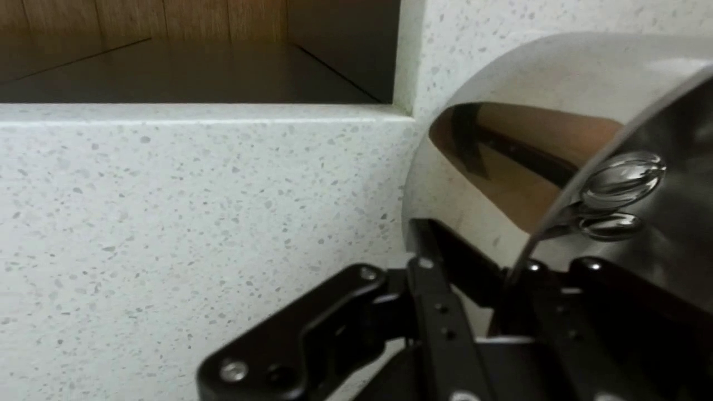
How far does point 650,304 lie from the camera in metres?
0.11

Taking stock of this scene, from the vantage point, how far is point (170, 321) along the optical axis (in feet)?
0.68

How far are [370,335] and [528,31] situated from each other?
0.16 meters

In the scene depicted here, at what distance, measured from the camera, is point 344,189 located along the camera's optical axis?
0.661ft

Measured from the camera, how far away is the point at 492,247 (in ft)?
0.43

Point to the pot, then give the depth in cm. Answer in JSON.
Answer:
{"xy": [545, 161], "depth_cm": 12.8}

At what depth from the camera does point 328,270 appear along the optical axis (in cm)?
21.9

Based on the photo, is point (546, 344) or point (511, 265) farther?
point (511, 265)

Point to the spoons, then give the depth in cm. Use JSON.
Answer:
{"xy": [621, 181], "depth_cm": 22.3}

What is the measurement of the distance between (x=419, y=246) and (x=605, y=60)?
3.53 inches

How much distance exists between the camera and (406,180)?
20.4 centimetres

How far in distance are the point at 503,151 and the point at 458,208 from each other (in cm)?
2.6

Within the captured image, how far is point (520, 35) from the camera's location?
0.625ft

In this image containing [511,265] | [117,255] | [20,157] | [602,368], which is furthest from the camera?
[117,255]

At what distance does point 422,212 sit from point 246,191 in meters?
0.08

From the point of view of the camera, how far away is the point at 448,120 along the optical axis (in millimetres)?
184

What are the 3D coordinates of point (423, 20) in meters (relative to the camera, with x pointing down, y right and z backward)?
(-0.079, 0.028, -0.178)

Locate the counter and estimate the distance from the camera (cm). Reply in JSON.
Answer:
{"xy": [222, 239], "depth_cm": 19.7}

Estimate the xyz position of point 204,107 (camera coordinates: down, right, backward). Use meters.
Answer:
(-0.043, -0.070, -0.185)

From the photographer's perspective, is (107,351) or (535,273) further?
(107,351)
